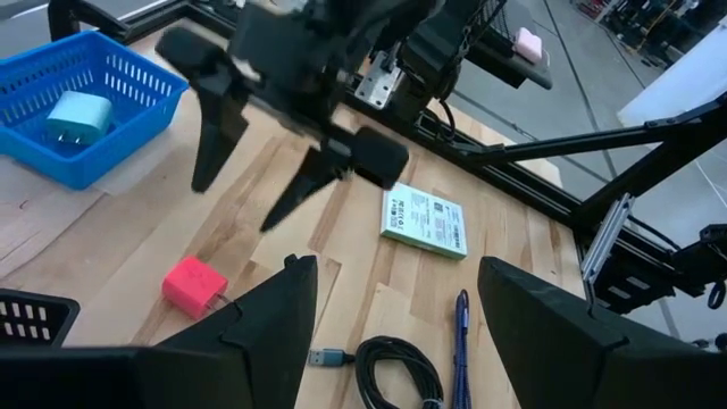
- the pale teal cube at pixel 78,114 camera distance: 33.8 cm
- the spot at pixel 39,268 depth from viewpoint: 27.9 cm
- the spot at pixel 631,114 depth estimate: 367.3 cm
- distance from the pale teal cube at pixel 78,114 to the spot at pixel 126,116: 6.4 cm
